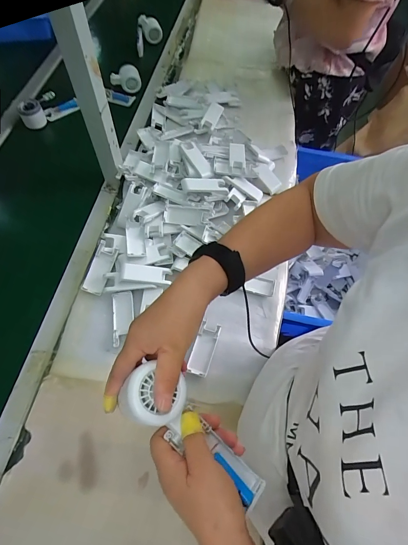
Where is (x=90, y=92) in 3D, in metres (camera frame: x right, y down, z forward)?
(-0.194, -0.308, 0.523)

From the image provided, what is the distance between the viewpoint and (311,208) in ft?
1.179

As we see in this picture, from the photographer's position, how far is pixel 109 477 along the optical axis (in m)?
0.481

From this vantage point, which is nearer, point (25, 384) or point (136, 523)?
point (136, 523)

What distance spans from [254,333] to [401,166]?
393mm

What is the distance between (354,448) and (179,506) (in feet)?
0.517

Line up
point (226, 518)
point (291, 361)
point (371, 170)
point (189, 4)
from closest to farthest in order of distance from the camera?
point (226, 518), point (371, 170), point (291, 361), point (189, 4)

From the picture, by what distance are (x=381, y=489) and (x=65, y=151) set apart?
0.957 metres

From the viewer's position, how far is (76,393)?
522 mm

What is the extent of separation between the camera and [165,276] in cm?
61.6

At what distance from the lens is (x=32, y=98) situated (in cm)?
74.0

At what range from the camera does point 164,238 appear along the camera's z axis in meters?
0.646

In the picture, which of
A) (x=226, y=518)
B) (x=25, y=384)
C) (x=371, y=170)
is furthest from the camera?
(x=25, y=384)

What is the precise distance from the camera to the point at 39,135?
82.7 cm

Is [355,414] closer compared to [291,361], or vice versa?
[355,414]

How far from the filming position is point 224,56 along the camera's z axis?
3.520 ft

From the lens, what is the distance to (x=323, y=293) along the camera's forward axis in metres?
0.887

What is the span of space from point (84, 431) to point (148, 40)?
3.320 ft

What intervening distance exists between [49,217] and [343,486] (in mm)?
1022

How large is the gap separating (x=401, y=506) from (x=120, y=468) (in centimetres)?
44.0

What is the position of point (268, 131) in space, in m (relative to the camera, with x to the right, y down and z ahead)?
(0.201, -0.435, 0.945)

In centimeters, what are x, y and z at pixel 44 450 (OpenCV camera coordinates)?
(-25.1, 28.1, 48.2)
